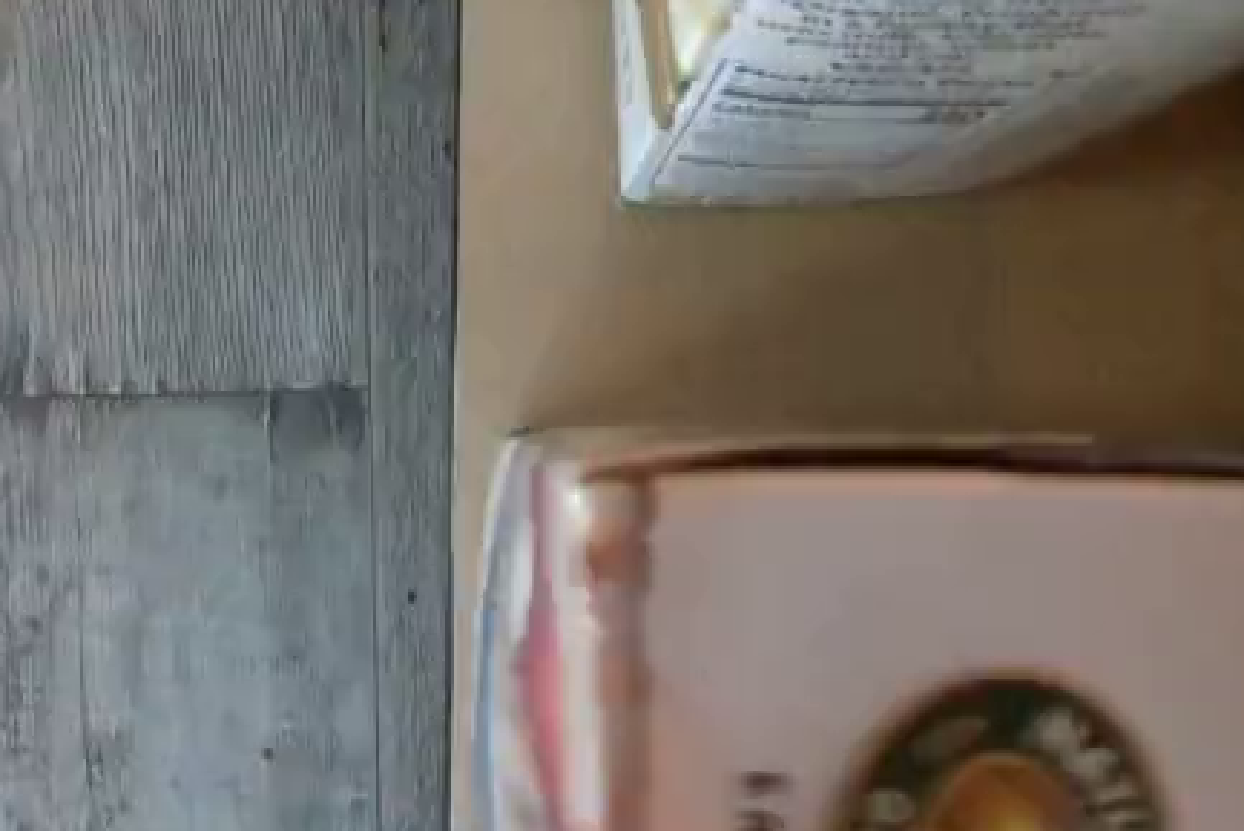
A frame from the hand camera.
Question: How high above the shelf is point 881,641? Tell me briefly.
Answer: It's 19.7 cm up.

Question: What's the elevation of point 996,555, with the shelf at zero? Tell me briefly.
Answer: Its height is 19.7 cm.

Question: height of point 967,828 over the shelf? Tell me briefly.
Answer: Its height is 19.5 cm.

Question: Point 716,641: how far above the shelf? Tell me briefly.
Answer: Its height is 19.8 cm.

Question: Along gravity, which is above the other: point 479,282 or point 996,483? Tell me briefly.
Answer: Point 996,483 is higher.

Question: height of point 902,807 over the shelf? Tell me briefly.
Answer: Its height is 19.6 cm.

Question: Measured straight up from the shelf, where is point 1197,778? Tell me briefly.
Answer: It's 19.6 cm up.

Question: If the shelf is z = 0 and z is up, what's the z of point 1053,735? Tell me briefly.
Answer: It's 19.6 cm up.

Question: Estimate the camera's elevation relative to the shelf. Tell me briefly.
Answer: It's 30.3 cm up.

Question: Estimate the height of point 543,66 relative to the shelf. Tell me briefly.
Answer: It's 0.0 cm up.

